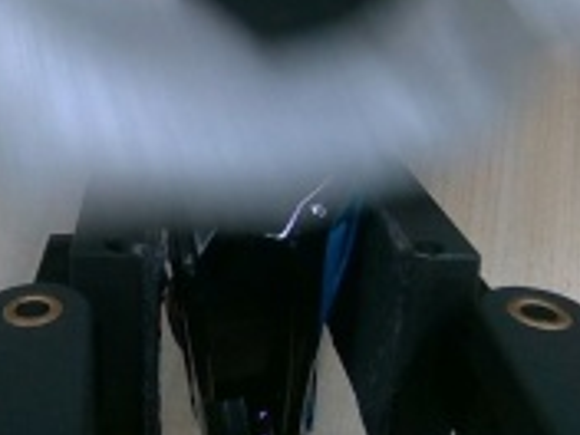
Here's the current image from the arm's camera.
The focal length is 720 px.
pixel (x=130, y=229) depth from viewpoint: 8 centimeters.
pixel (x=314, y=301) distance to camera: 9 centimeters.
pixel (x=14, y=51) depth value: 6 centimeters.
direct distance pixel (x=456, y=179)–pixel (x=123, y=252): 10 centimeters.
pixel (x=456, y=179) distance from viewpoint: 16 centimeters.
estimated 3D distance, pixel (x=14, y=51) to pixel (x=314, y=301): 4 centimeters.
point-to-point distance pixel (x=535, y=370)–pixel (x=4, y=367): 5 centimeters.
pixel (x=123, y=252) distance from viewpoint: 7 centimeters.
